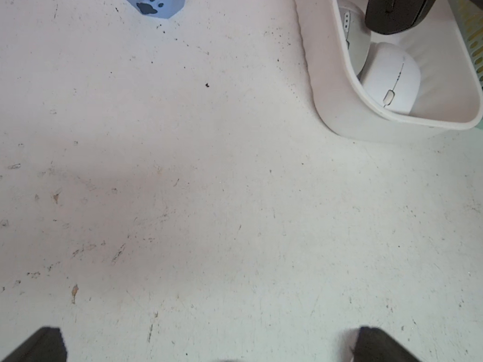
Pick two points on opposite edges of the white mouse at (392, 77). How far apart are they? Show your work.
Actual span ≈ 6.1 cm
Edge pixels: (363, 67), (419, 87)
Span in pixels = sqrt((419 - 363)^2 + (87 - 67)^2) = 59 px
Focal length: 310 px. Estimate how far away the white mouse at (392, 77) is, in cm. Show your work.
Depth = focal length * actual span / span in pixels = 310 * 6.1 / 59 = 32.1 cm
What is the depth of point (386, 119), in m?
0.264
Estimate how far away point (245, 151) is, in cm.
28.2
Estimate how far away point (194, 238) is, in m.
0.242
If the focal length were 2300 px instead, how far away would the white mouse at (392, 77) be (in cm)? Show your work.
Depth = focal length * actual span / span in pixels = 2300 * 6.1 / 59 = 237.8 cm
